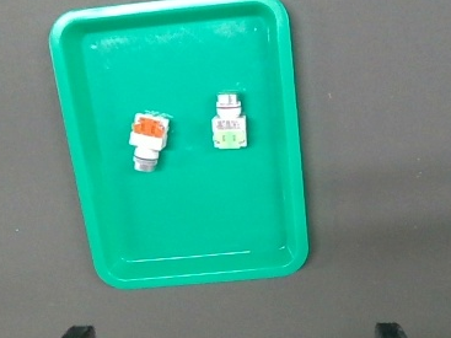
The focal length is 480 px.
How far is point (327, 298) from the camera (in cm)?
62.1
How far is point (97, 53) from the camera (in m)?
0.55
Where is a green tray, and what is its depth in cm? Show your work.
Pixel: (216, 214)
Edge pixels: (165, 0), (197, 283)
Apparent size = √((197 − 165)² + (283 − 0)²) = 285 px
Physical size ≈ 33.2 cm
Depth = focal length × physical size / apparent size = 480 × 33.2 / 285 = 55.9 cm
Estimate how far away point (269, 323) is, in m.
0.63
